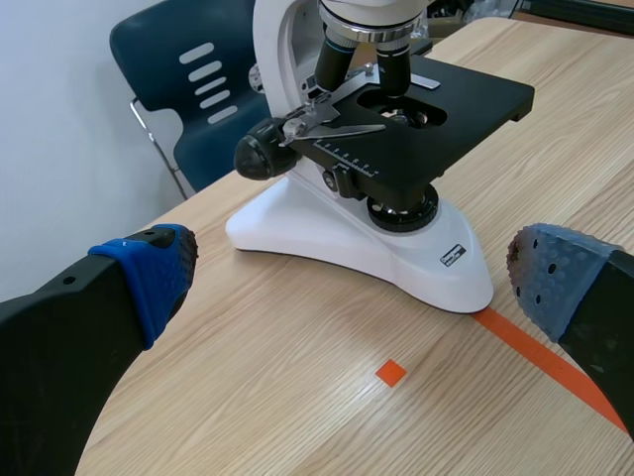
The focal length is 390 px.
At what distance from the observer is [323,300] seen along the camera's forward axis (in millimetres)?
400

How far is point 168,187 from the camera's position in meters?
1.276

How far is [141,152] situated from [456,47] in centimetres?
92.8

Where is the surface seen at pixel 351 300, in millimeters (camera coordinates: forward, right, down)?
(393, 32, 56)

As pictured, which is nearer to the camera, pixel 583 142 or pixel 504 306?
pixel 504 306

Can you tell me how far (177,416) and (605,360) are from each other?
35.4cm

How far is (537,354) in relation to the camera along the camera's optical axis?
32.2 cm

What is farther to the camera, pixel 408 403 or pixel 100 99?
pixel 100 99

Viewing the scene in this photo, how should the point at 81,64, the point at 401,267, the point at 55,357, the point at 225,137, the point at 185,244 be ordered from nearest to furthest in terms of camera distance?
the point at 55,357 → the point at 185,244 → the point at 401,267 → the point at 81,64 → the point at 225,137

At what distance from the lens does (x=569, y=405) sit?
29.3cm

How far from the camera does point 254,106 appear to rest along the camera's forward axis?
1293mm

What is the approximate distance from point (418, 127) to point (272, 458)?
28.3cm

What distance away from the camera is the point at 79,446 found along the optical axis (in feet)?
0.239

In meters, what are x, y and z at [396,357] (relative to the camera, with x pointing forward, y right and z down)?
(0.346, 0.068, 0.100)

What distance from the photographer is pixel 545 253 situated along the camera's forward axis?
0.314 ft

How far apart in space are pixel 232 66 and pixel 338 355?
1.108 meters

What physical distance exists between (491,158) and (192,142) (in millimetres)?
999

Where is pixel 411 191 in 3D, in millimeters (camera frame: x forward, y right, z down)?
(232, 55, -32)

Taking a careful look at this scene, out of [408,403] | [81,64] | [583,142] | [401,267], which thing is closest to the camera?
[408,403]

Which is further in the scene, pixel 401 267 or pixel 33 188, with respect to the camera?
pixel 33 188

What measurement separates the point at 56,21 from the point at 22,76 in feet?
0.526

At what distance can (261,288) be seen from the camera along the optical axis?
42.8cm

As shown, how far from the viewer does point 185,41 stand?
1.098m
